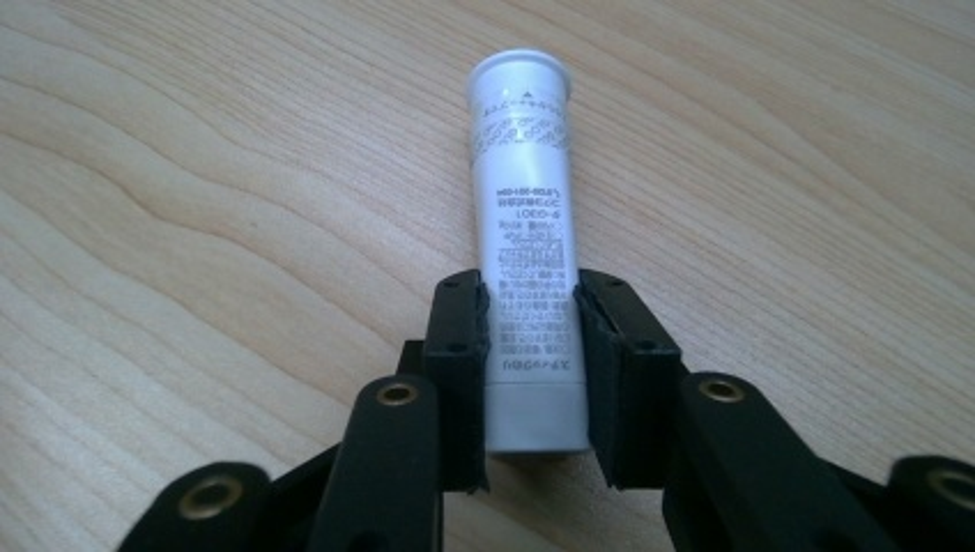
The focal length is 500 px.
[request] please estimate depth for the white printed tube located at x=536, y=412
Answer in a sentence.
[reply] In this image, the depth of the white printed tube located at x=536, y=412 is roughly 0.078 m.
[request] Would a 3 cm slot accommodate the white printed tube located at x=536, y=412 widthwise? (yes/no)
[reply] yes
